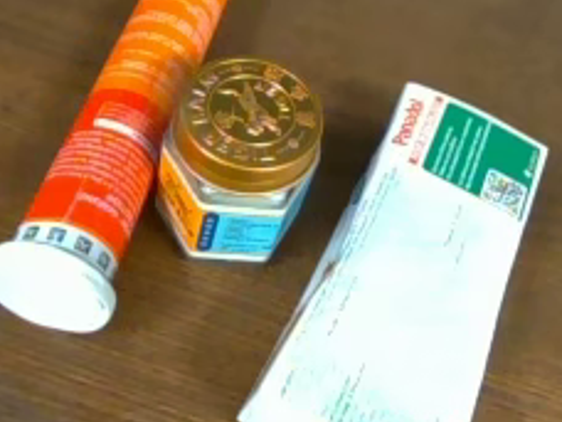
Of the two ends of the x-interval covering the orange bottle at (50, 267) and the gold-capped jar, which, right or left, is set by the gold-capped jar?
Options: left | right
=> right
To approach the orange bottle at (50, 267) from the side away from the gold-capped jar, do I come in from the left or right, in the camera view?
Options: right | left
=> left
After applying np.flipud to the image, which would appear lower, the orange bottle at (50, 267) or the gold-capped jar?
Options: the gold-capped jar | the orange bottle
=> the gold-capped jar
